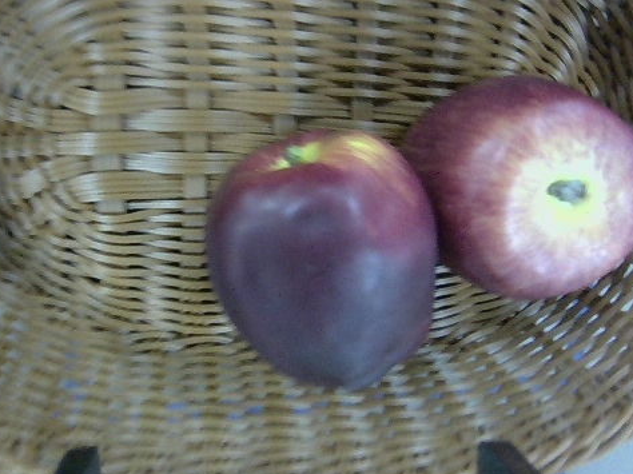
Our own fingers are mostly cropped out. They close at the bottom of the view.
**Question:** Do you know how far the fingertips are from the red apple @ column 537, row 178? Roughly is fine.
**Answer:** 5 inches.

**Question:** Is the gap between the fingertips and the dark maroon apple @ column 323, row 249 smaller than 1.5 inches?
**Answer:** No.

